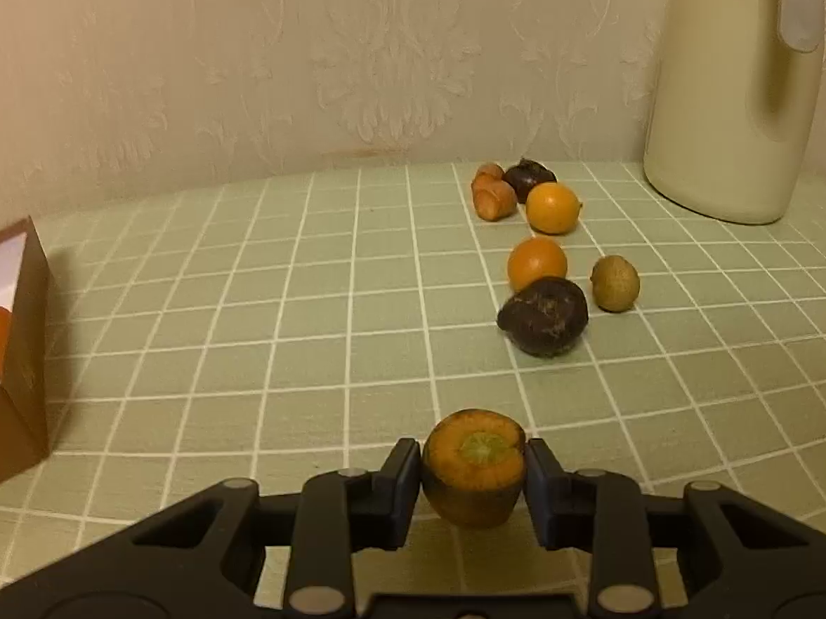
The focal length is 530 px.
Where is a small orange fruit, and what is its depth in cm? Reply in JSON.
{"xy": [539, 257], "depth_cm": 26.3}
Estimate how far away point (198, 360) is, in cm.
23.3
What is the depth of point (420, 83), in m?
0.398
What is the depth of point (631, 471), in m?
0.194
